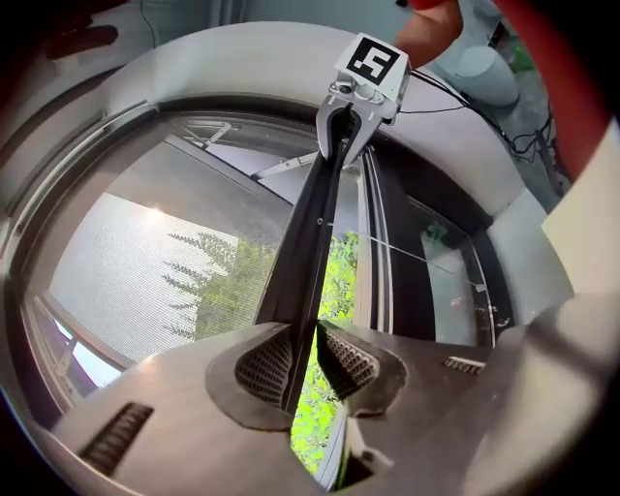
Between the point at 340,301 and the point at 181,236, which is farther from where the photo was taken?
the point at 340,301

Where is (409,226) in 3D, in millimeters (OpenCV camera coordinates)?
(163, -36, 210)

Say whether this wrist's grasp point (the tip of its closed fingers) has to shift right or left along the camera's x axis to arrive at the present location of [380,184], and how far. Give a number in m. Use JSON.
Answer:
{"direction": "right", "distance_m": 0.118}

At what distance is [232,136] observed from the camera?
0.38 m

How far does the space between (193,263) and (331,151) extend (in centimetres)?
42.5

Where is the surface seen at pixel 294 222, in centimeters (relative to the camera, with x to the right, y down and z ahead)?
(-1.4, -2.3, 13.1)

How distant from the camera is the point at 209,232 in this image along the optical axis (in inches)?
15.46

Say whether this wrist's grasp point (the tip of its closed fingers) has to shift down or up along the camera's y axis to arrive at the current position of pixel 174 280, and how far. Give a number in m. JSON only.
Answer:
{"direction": "down", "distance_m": 0.030}

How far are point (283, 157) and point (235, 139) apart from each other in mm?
176

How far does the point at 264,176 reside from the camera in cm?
48.4

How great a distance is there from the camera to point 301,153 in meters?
0.40

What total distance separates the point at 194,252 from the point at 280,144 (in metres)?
0.41

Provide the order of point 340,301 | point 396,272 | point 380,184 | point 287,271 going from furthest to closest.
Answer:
1. point 340,301
2. point 380,184
3. point 396,272
4. point 287,271

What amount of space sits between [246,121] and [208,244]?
14.42 inches

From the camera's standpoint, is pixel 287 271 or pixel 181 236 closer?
pixel 287 271

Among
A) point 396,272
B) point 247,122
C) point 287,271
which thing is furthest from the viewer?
point 247,122

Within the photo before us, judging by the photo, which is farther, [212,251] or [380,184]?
[212,251]

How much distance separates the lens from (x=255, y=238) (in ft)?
1.57

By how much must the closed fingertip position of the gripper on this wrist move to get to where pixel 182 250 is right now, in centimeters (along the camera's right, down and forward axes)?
(-35.5, -4.7, 22.0)

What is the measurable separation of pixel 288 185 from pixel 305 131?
21.9 centimetres

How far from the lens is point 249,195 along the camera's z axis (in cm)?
52.0

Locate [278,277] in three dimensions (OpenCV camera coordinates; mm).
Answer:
(-24, 23, 112)

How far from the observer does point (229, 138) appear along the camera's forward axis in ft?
1.26

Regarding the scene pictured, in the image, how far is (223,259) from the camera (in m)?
0.40

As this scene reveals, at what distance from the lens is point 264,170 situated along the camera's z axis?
464 millimetres

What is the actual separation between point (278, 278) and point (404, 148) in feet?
1.59

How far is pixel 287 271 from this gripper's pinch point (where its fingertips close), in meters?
0.04
